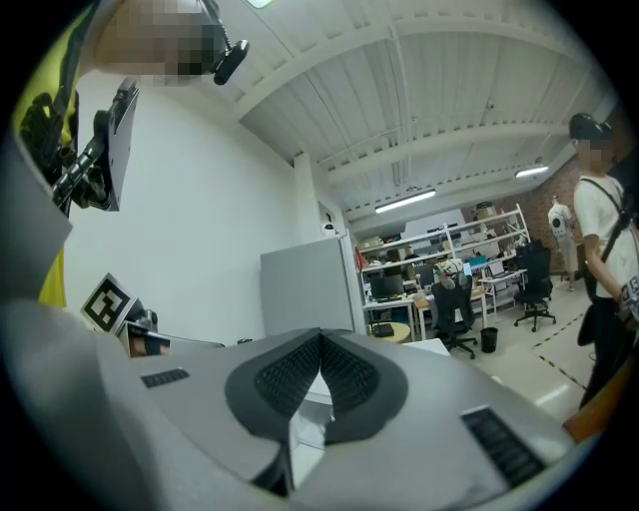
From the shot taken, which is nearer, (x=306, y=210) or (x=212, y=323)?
(x=212, y=323)

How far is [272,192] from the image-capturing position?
1.26 m

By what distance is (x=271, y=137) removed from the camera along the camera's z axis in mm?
1440

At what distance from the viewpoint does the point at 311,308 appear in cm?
74.0

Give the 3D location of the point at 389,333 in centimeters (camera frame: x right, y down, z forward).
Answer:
(62.6, 72.0, 119.2)

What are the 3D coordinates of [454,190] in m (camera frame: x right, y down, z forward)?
(3.042, -1.444, 2.582)

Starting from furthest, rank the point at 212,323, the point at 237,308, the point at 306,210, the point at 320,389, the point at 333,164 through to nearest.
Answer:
1. the point at 333,164
2. the point at 306,210
3. the point at 237,308
4. the point at 212,323
5. the point at 320,389

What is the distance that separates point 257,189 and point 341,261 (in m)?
0.91

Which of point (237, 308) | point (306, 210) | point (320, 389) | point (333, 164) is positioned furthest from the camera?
point (333, 164)

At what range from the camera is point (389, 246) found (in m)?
3.07

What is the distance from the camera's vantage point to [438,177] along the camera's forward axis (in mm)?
2418

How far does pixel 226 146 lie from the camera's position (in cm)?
87.8

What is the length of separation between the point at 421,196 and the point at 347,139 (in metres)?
1.70

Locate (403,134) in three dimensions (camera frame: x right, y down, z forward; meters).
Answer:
(1.100, -1.577, 1.521)

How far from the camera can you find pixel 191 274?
1.906 ft

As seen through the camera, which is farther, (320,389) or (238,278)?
(238,278)

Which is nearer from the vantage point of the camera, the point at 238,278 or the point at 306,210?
the point at 238,278

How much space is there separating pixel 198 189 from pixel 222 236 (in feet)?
1.02

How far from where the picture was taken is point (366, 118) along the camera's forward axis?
1.32m

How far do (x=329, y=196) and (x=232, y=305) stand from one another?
1.82m

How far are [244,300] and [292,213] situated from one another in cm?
98.5

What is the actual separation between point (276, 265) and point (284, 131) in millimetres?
1562

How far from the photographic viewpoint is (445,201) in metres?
2.86
